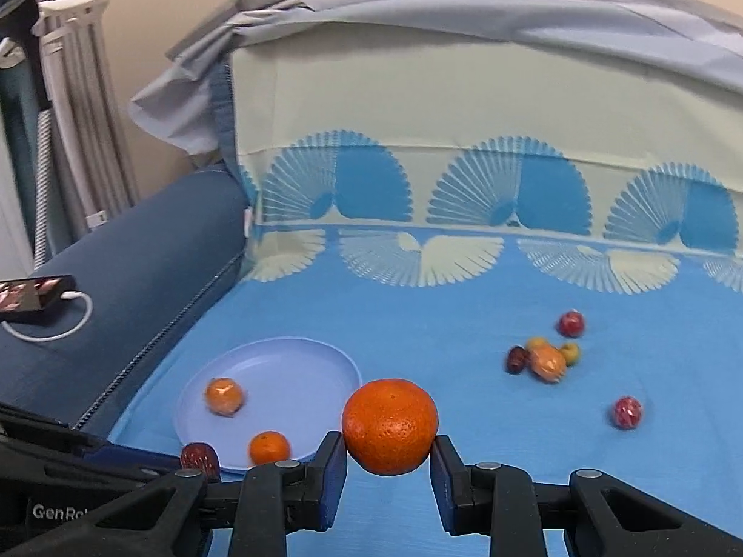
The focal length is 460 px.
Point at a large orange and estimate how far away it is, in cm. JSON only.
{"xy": [391, 426], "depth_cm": 13.5}
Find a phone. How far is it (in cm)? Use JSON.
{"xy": [20, 297], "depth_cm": 37.7}
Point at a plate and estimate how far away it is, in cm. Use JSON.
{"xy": [302, 362], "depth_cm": 51.9}
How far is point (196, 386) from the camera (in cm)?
48.0
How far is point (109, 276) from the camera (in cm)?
47.4
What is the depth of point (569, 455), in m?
0.38
